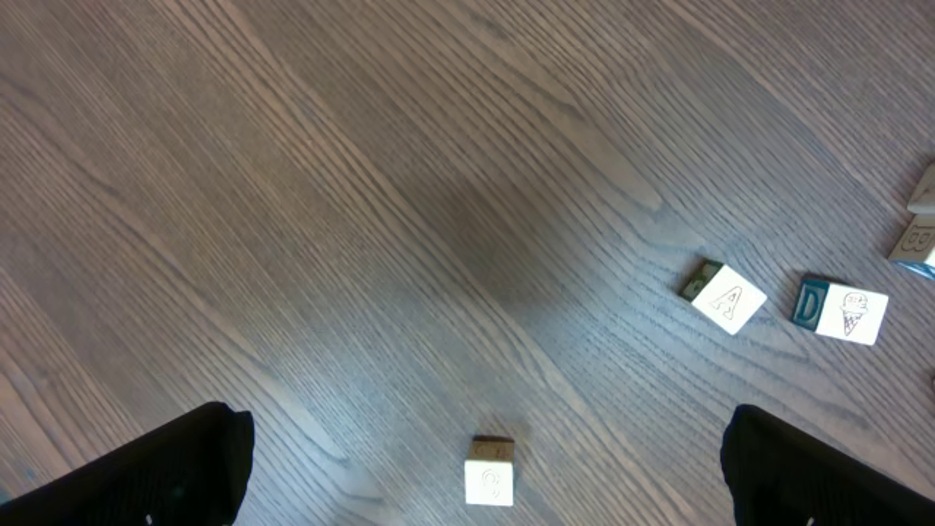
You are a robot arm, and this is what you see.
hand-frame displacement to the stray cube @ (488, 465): 1.3 cm right; 17.5 cm down; 14.3 cm forward.
